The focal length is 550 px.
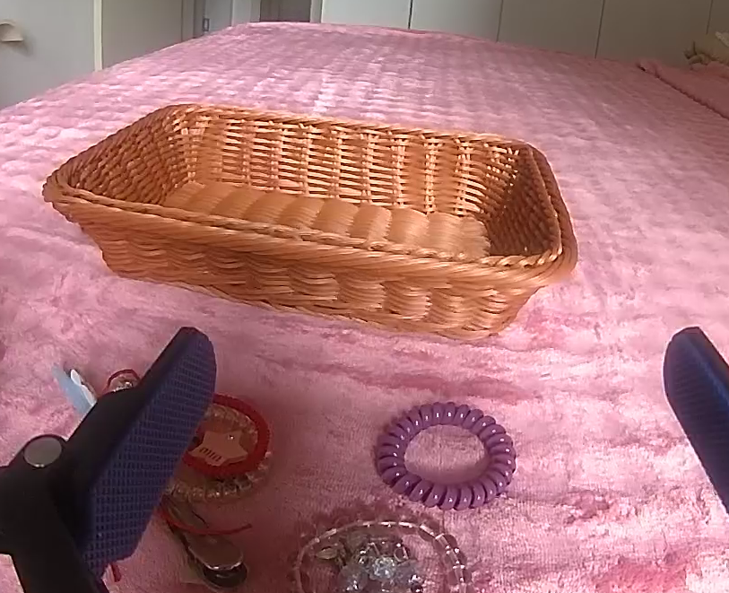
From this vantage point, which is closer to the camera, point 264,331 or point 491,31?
point 264,331

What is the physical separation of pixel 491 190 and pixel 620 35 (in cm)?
195.5

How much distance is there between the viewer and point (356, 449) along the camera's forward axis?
21.9 cm

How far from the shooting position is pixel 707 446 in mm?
85

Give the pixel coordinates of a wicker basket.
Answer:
(321,230)

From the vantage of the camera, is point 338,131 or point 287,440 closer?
point 287,440

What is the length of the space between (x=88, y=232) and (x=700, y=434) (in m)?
0.29

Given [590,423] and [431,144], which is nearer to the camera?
[590,423]

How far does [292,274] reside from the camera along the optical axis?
271mm

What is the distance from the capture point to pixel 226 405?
0.23 metres

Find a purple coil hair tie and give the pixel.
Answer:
(446, 454)

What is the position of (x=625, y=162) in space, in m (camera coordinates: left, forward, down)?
(-0.280, 0.534, -0.137)

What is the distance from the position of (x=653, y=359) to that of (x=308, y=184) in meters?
0.27

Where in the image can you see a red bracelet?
(227,440)

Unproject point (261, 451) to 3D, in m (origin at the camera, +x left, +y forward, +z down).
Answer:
(0.040, 0.204, 0.060)

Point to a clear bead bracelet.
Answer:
(379, 579)

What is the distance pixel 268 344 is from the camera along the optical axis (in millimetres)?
271

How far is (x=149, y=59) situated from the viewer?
86.7 centimetres

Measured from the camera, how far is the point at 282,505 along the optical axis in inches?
7.62

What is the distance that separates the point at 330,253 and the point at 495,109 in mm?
526

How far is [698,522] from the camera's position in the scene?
0.18 meters
